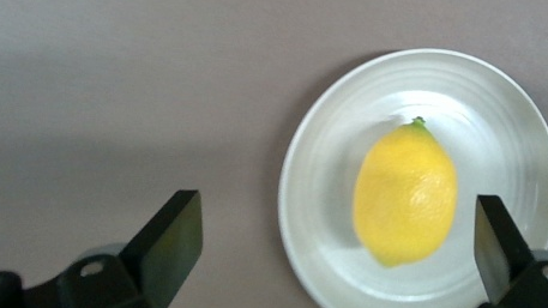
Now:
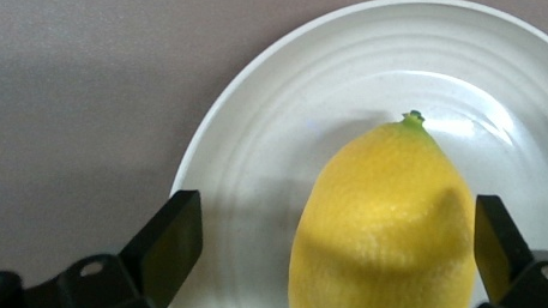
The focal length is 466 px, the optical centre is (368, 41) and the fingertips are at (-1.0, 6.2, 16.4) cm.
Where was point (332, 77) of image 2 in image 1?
[368, 96]
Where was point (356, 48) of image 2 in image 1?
[382, 78]
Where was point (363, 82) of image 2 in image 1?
[386, 98]
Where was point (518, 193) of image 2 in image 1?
[482, 161]
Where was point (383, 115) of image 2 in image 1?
[398, 118]
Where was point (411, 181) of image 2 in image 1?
[420, 158]
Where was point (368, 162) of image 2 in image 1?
[396, 148]
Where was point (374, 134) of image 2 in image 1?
[397, 132]
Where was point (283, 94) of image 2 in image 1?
[339, 108]
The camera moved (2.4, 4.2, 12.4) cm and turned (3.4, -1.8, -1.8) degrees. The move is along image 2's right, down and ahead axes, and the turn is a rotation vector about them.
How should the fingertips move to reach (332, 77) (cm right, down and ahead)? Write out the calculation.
Same point in image 1: (368, 96)
Lens distortion: small
Corrected for the turn = (368, 96) rotated by (-3.4, 1.8, 1.8) degrees = (381, 125)
Disparity in x = 381 - 332 = 49 px
Pixels from centre = 381 - 368 = 13 px
Depth = (focal length * move right - pixels from centre * move ahead) / disparity = (466 * 2.4 - 13 * 12.4) / 49 = (1118.4 - 161.2) / 49 = 957.2 / 49 = 19.5 cm
Right of the camera = (x - centre x) * depth / focal length = (332 - 368) * 19.5 / 466 = -1.5 cm
Down from the camera = (y - centre y) * depth / focal length = (77 - 41) * 19.5 / 466 = 1.5 cm
From the fingertips = (right, down, depth) - fingertips = (-1.5, 1.5, 19.5) - (-1.0, 6.2, 16.4) = (-0.5, -4.7, 3.1) cm
Would closing now pinch that exact spot? no
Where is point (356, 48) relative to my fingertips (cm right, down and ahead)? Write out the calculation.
Same point in image 1: (382, 78)
Lens distortion: small
Corrected for the turn = (382, 78) rotated by (-3.4, 1.8, 1.8) degrees = (395, 107)
Disparity in y = 107 - 48 = 59 px
Pixels from centre = 107 - 41 = 66 px
Depth = (focal length * move down - pixels from centre * move ahead) / disparity = (466 * 4.2 - 66 * 12.4) / 59 = (1957.2 - 818.4) / 59 = 1138.8 / 59 = 19.3 cm
Right of the camera = (x - centre x) * depth / focal length = (356 - 368) * 19.3 / 466 = -0.5 cm
Down from the camera = (y - centre y) * depth / focal length = (48 - 41) * 19.3 / 466 = 0.3 cm
From the fingertips = (right, down, depth) - fingertips = (-0.5, 0.3, 19.3) - (-1.0, 6.2, 16.4) = (0.5, -5.9, 2.9) cm
Would closing now pinch that exact spot? no
